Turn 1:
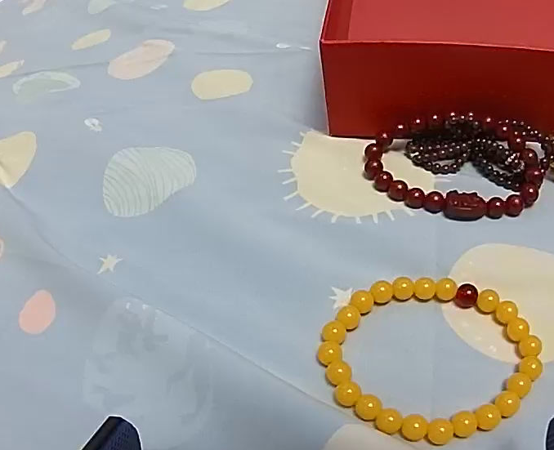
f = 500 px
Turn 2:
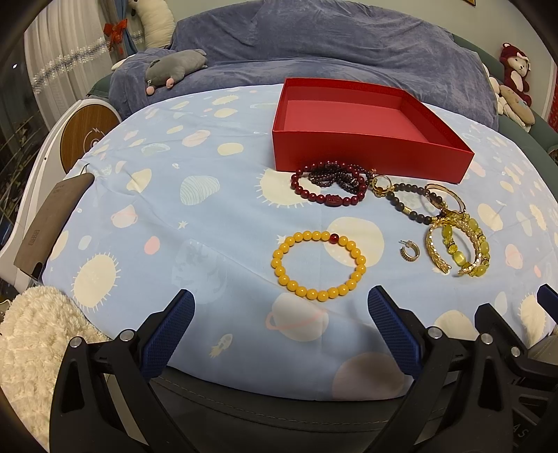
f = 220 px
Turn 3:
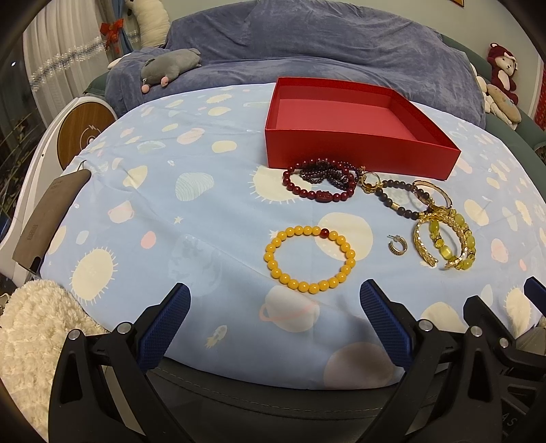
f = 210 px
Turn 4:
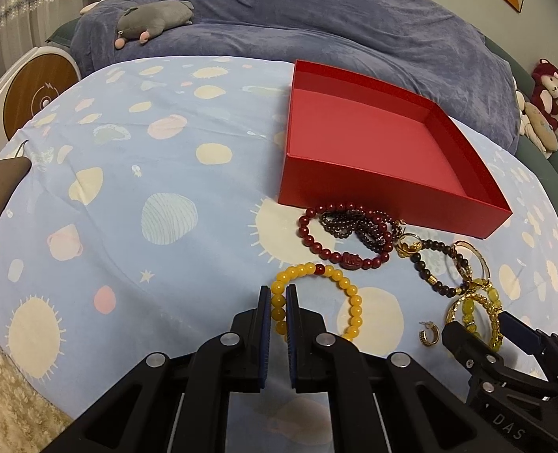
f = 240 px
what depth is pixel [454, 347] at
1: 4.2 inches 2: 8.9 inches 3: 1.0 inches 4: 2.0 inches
1
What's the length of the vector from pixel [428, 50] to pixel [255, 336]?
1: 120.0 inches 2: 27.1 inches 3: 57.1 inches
3
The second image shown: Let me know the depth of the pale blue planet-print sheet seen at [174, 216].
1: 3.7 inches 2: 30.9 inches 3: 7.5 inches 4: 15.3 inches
3
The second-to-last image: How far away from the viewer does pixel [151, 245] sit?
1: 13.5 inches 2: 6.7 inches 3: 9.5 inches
2
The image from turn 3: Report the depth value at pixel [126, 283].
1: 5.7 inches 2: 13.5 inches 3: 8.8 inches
1
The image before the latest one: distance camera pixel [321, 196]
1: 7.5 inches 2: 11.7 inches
1
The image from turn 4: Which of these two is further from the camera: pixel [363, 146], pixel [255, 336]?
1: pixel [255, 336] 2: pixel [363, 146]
2
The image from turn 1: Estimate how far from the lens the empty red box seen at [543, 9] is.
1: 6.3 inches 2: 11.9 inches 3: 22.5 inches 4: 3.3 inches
2
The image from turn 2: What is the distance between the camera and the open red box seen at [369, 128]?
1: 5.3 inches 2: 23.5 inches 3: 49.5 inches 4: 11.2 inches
4
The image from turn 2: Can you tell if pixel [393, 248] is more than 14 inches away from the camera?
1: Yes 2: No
2
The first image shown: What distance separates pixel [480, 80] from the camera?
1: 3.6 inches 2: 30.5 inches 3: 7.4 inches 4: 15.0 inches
3
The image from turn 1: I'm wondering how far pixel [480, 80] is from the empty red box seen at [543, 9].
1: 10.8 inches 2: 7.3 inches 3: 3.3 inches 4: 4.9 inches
2
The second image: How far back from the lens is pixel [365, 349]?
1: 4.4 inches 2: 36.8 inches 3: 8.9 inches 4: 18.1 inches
1
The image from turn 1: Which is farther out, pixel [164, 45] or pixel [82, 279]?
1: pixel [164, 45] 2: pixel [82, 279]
1
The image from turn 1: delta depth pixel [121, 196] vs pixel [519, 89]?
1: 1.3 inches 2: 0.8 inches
1
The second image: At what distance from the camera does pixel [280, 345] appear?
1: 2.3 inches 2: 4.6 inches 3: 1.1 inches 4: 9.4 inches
2
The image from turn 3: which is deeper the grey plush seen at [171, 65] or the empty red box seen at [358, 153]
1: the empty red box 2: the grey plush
2
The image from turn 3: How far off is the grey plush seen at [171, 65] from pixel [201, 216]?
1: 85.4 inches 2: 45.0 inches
2
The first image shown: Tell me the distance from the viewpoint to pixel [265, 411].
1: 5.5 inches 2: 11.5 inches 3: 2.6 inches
1
